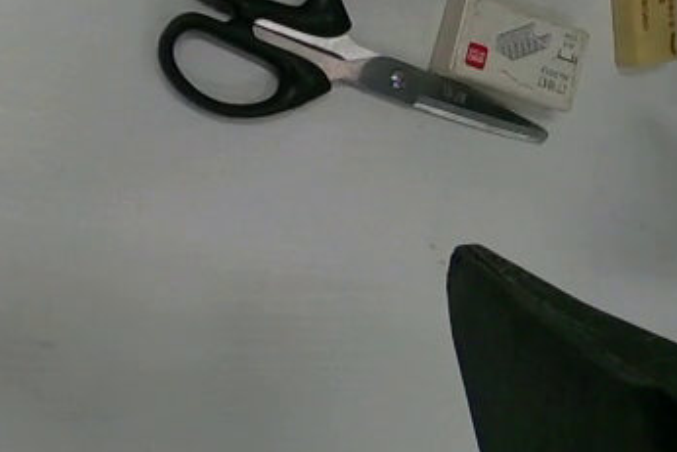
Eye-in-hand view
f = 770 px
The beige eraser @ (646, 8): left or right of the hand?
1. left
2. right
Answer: 2. right
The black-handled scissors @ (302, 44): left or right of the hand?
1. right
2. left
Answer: 1. right
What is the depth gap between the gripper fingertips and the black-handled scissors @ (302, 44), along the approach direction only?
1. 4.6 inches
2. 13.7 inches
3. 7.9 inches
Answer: 1. 4.6 inches
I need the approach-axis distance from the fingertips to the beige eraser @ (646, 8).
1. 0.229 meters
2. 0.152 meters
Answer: 2. 0.152 meters
